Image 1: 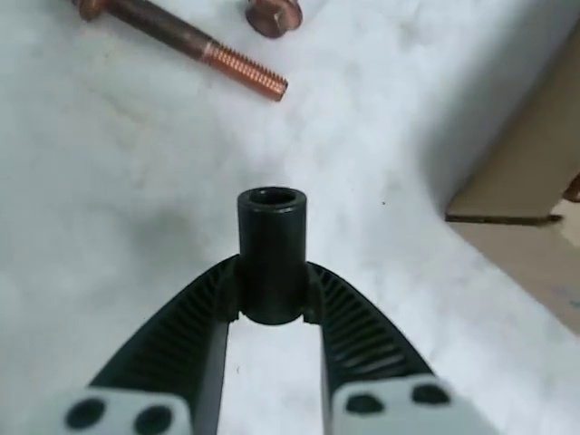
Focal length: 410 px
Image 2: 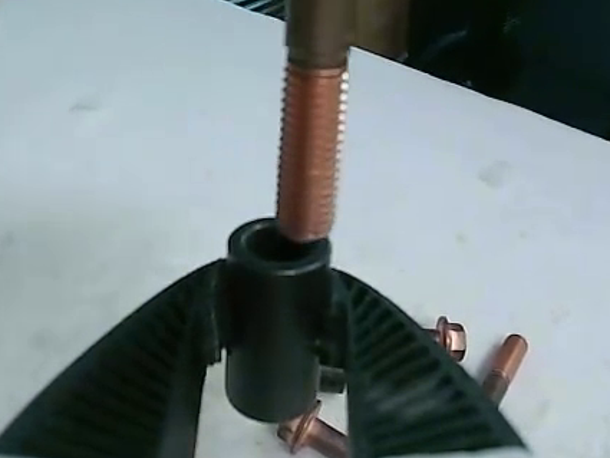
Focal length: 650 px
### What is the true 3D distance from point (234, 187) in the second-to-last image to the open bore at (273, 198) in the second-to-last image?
Roughly 0.9 inches.

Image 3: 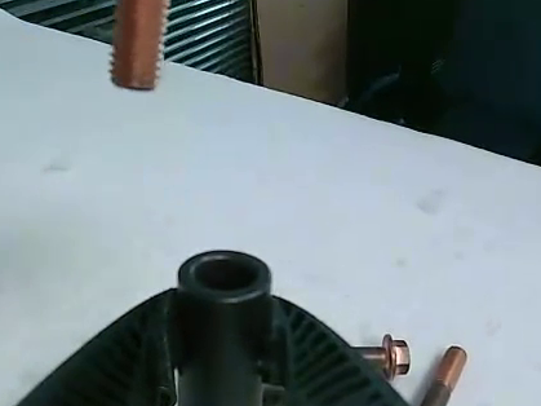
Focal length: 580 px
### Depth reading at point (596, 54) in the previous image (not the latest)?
Its depth is about 16.9 inches.

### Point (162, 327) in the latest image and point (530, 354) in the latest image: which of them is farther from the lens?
Point (530, 354) in the latest image is deeper.

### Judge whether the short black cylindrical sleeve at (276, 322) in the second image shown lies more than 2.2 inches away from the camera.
yep

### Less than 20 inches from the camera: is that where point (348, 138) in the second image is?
yep

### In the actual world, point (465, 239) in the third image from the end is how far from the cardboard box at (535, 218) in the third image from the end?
Roughly 1.7 inches in a straight line.

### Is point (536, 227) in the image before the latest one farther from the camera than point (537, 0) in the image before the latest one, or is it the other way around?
Point (537, 0) in the image before the latest one, it's more distant.

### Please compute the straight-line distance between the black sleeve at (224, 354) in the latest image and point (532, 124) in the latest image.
About 15.7 inches, straight-line.

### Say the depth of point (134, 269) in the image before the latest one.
I'd say 11.2 inches.

